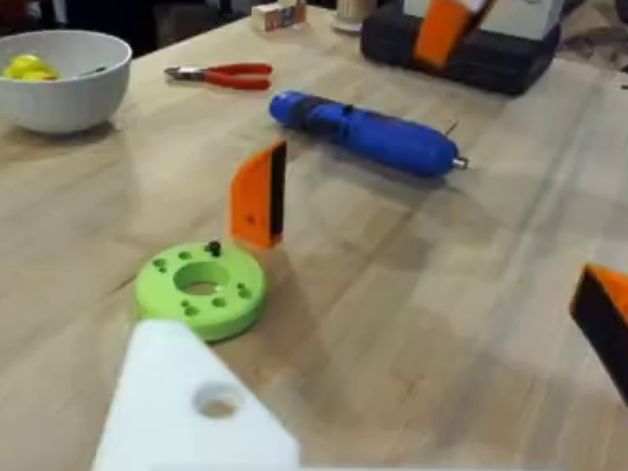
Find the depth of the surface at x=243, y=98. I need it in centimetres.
73.1
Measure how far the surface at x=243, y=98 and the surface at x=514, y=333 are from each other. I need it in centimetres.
44.3
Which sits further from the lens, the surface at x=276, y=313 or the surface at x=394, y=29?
surface at x=394, y=29
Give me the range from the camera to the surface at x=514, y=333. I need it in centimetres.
42.3
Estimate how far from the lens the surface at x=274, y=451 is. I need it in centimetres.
12.1
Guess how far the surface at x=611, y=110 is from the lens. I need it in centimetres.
76.6
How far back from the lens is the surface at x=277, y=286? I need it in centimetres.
44.6
